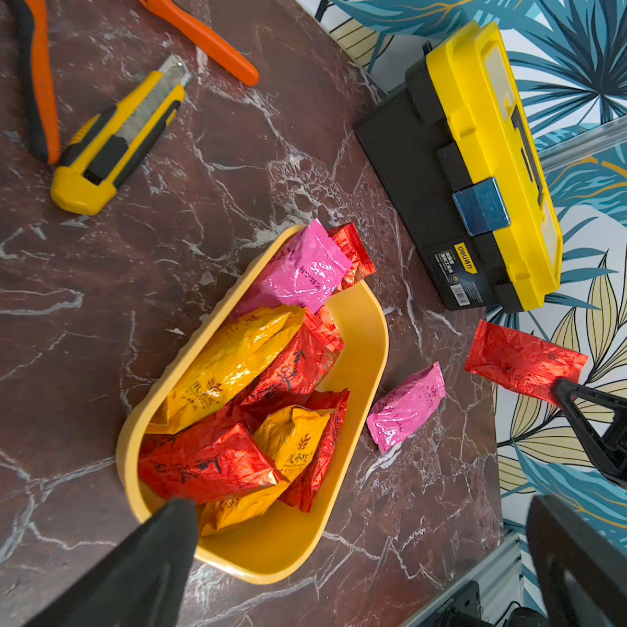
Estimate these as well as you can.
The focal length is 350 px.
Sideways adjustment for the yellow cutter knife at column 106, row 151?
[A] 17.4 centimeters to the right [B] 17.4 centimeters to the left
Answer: B
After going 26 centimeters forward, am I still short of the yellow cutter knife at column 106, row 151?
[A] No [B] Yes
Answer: A
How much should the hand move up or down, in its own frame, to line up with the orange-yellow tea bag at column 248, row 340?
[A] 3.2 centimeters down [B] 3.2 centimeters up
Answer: A
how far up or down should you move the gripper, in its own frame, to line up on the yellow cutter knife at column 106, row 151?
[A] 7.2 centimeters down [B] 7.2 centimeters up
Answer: B
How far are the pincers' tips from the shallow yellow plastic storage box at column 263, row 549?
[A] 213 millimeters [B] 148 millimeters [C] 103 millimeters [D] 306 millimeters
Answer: A
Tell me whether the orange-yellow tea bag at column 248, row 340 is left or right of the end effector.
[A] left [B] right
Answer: A
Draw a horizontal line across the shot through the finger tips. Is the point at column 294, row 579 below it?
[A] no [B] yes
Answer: B
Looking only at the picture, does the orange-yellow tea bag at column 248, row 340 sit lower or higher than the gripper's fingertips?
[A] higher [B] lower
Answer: A
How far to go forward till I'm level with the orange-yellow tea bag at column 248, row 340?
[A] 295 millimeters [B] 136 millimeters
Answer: B
